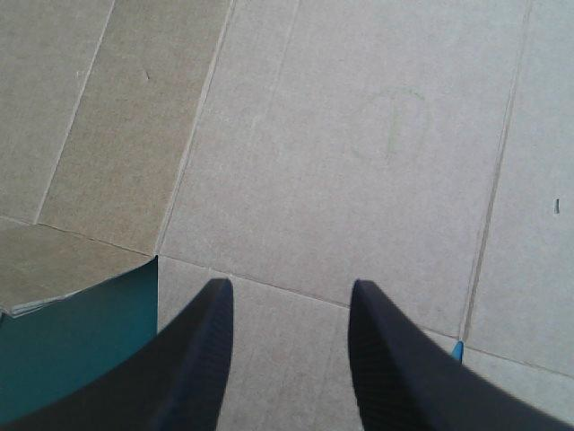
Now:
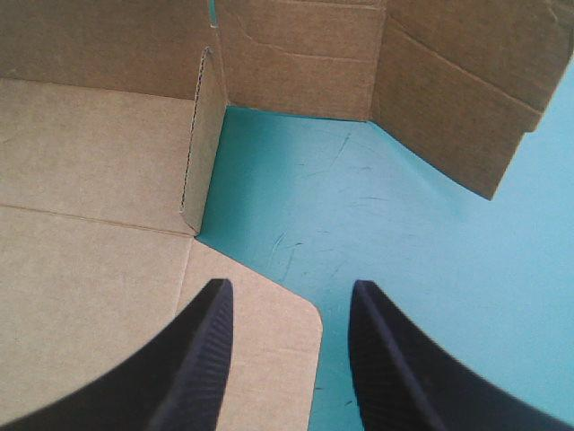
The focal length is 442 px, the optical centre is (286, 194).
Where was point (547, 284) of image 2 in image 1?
out of view
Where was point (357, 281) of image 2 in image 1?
on the gripper
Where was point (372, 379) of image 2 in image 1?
on the gripper
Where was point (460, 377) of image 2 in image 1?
on the gripper
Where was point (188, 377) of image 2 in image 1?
on the gripper
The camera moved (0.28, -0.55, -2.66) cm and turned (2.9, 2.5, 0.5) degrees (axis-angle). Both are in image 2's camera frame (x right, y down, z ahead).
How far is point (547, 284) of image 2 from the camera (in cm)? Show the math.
Match in image 1: out of view, so can't triangulate
Estimated depth ≈ 27.6 cm
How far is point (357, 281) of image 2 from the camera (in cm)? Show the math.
Match in image 1: it moves with the camera, so can't triangulate
Estimated depth ≈ 11.6 cm
